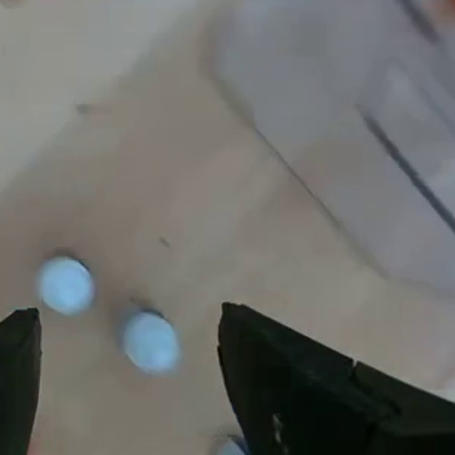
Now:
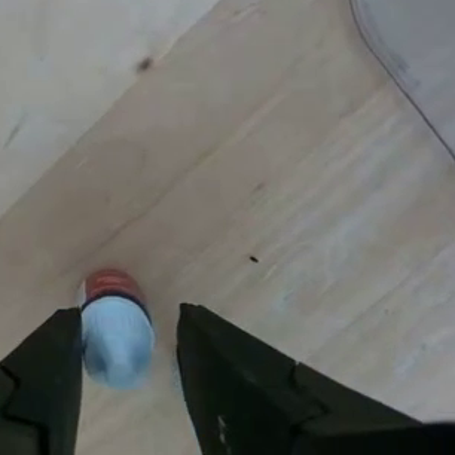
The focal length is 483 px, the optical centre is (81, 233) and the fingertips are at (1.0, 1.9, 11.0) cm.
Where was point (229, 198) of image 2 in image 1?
[143, 201]
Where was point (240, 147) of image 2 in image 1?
[150, 166]
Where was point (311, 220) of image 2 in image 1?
[202, 214]
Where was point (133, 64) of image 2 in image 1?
[73, 107]
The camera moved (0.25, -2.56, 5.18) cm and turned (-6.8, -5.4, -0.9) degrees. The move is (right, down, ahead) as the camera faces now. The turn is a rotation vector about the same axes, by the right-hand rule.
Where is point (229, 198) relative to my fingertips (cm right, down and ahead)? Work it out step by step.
Same point in image 1: (143, 201)
Lens distortion: small
Without the rotation = (143, 201) rotated by (6.8, 5.4, 0.9) degrees = (192, 143)
Disparity in y = 143 − 198 = -55 px
Pixels from centre = 143 − 233 = -90 px
Depth = (focal length × move down − pixels from centre × move ahead) ÷ disparity = (483 × (-2.56) − (-90) × 5.18) ÷ (-55) = (-1236.48 − (-466.2)) ÷ (-55) = -770.28 ÷ (-55) = 14.0 cm
Right of the camera = (x − centre x) × depth ÷ focal length = (229 − 81) × 14.0 ÷ 483 = 4.3 cm
Down from the camera = (y − centre y) × depth ÷ focal length = (198 − 233) × 14.0 ÷ 483 = -1.0 cm
From the fingertips = (right, down, depth) − fingertips = (4.3, -1.0, 14.0) − (1.0, 1.9, 11.0) = (3.3, -2.9, 3.0) cm
Between the fingers? no
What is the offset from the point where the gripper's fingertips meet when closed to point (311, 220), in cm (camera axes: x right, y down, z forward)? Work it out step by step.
Same point in image 1: (202, 214)
Lens distortion: small
Without the rotation = (202, 214) rotated by (6.8, 5.4, 0.9) degrees = (254, 157)
Disparity in y = 157 − 220 = -63 px
Pixels from centre = 157 − 233 = -76 px
Depth = (focal length × move down − pixels from centre × move ahead) ÷ disparity = (483 × (-2.56) − (-76) × 5.18) ÷ (-63) = (-1236.48 − (-393.68)) ÷ (-63) = -842.8 ÷ (-63) = 13.4 cm
Right of the camera = (x − centre x) × depth ÷ focal length = (311 − 81) × 13.4 ÷ 483 = 6.4 cm
Down from the camera = (y − centre y) × depth ÷ focal length = (220 − 233) × 13.4 ÷ 483 = -0.4 cm
From the fingertips = (right, down, depth) − fingertips = (6.4, -0.4, 13.4) − (1.0, 1.9, 11.0) = (5.4, -2.3, 2.4) cm
Between the fingers? no
